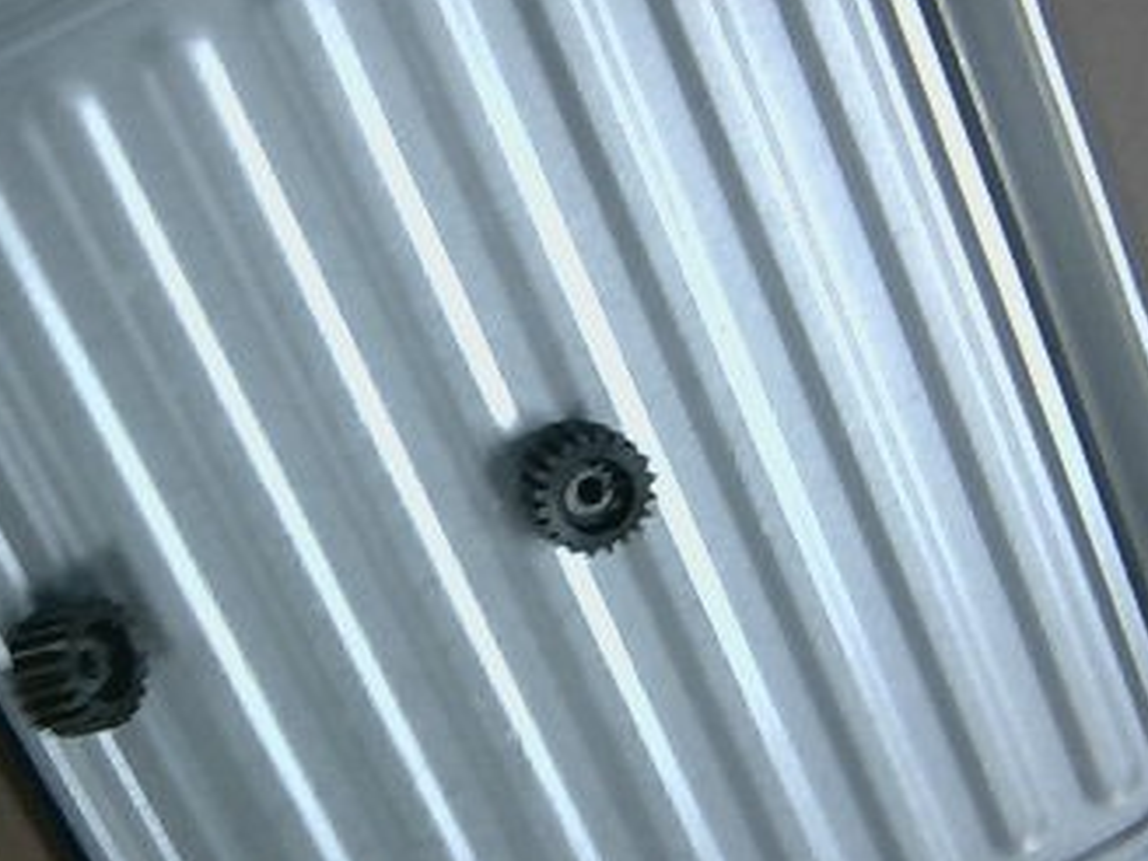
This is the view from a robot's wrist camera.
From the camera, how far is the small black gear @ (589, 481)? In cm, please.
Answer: Approximately 27.7 centimeters
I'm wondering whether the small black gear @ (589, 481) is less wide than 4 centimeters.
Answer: Yes
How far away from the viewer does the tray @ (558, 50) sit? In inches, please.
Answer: Approximately 10.5 inches
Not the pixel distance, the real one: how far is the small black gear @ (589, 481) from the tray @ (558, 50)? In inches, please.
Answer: Approximately 2.8 inches
